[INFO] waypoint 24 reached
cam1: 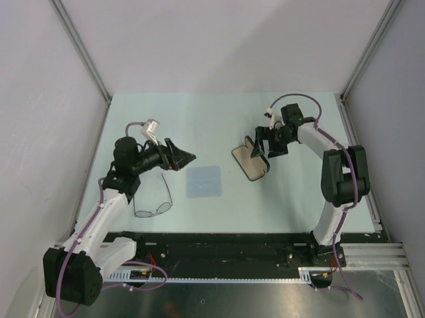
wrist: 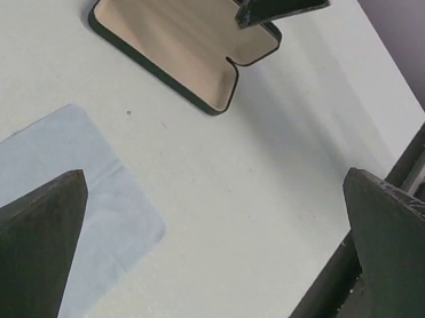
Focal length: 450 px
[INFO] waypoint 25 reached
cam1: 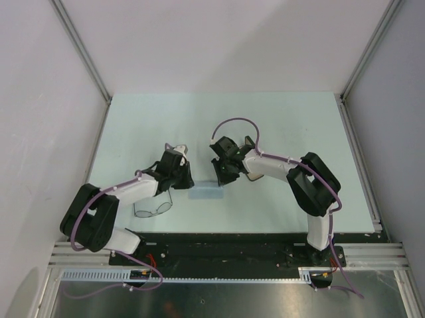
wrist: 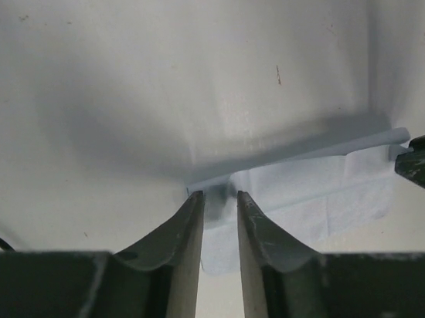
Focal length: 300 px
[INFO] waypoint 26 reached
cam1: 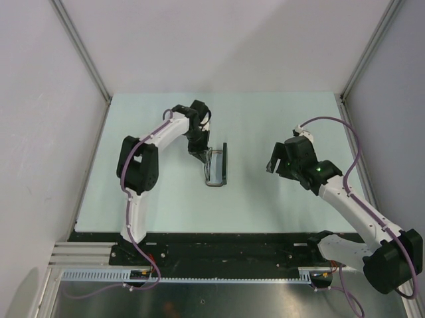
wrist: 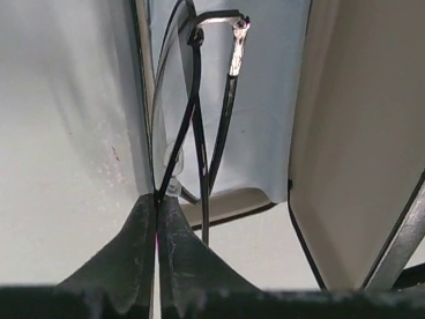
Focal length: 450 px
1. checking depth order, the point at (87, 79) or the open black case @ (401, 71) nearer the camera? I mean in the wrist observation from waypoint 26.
open black case @ (401, 71)
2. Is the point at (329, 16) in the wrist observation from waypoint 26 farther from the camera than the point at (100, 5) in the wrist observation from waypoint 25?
yes
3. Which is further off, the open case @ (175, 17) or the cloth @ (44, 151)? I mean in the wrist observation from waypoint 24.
open case
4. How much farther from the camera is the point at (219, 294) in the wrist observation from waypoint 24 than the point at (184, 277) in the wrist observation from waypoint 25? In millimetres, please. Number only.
317
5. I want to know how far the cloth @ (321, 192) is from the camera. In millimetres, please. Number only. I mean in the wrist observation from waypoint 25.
176
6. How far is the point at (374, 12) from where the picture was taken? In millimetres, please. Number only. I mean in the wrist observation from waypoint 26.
140
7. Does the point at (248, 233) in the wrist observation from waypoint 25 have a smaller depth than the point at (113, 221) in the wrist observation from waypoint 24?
yes
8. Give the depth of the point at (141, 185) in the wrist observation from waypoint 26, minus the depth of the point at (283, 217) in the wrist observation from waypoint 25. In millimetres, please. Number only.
38
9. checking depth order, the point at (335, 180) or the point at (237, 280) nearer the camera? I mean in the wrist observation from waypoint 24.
point at (237, 280)
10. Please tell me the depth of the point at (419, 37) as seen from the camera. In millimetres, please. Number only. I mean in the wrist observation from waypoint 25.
177
